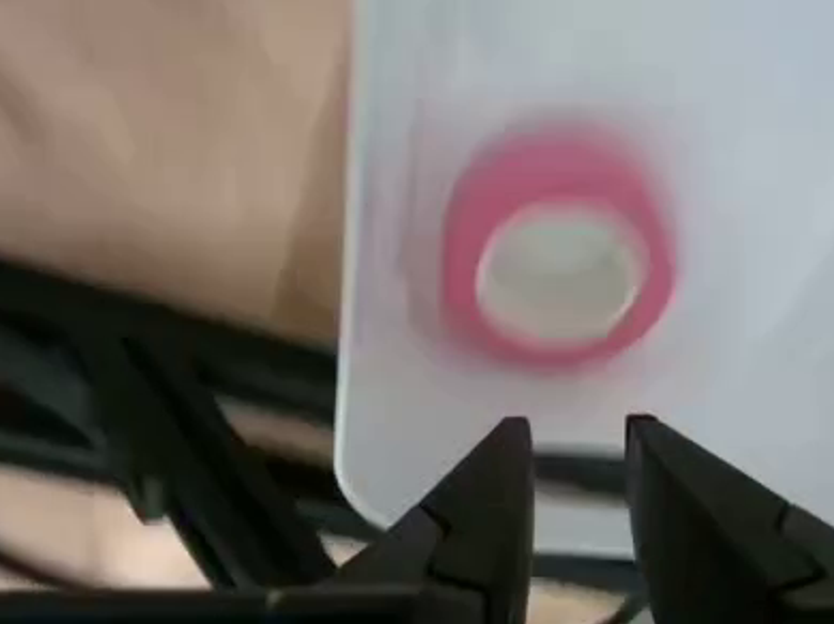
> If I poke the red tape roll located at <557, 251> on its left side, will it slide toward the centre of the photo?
no
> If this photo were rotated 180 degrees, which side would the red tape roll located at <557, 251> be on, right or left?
left
